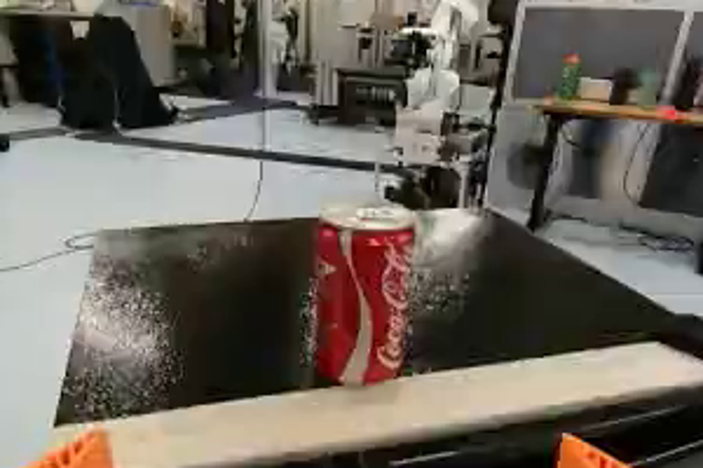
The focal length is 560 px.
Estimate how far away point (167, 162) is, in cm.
427.0
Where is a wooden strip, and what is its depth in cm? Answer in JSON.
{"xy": [190, 443], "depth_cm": 30.5}
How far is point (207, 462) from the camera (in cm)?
29.3
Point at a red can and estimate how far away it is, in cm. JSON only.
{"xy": [362, 244], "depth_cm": 30.6}
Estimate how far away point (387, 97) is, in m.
6.11
